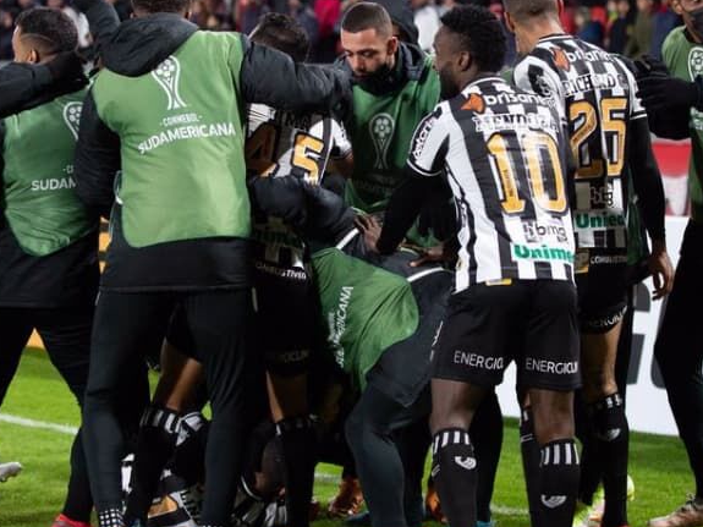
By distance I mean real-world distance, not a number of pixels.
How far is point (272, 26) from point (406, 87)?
719 mm

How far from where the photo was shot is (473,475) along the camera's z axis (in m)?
5.74

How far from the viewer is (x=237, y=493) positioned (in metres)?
6.72

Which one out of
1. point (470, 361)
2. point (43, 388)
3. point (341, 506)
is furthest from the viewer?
point (43, 388)

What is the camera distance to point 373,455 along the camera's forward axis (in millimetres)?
5819

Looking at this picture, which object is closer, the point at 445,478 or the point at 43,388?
the point at 445,478

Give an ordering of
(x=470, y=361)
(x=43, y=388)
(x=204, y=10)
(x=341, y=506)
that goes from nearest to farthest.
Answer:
(x=470, y=361) → (x=341, y=506) → (x=43, y=388) → (x=204, y=10)

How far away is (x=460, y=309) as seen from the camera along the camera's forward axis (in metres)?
5.68

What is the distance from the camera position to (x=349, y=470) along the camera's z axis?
7.28 metres

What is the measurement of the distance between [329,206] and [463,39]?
0.82 meters

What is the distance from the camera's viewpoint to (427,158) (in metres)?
5.66

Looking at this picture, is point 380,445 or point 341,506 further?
point 341,506

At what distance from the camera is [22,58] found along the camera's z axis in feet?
21.6

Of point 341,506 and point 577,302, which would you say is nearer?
point 577,302

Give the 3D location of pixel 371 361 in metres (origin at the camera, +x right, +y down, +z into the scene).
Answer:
(0.07, 0.37, 6.25)

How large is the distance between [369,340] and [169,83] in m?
1.26

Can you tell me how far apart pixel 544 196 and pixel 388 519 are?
1240 millimetres

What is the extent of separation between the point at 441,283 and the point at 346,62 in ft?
3.05

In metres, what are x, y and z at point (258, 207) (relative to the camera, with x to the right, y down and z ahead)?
(-0.34, -0.21, 6.02)

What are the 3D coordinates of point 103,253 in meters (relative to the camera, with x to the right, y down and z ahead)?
(-1.75, -0.07, 11.65)

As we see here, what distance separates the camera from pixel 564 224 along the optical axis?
5.67 meters

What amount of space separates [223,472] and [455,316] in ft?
3.35

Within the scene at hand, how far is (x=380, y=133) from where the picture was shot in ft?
22.3
